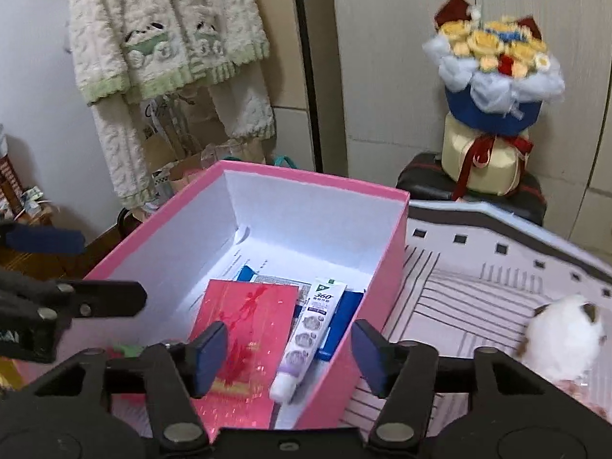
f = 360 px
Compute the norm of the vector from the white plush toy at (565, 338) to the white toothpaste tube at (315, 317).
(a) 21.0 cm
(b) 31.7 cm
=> a
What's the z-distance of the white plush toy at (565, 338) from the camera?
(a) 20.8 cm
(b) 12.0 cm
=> a
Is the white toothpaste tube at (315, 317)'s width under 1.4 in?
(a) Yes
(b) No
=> a
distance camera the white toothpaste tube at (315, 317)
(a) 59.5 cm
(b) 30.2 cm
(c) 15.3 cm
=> b
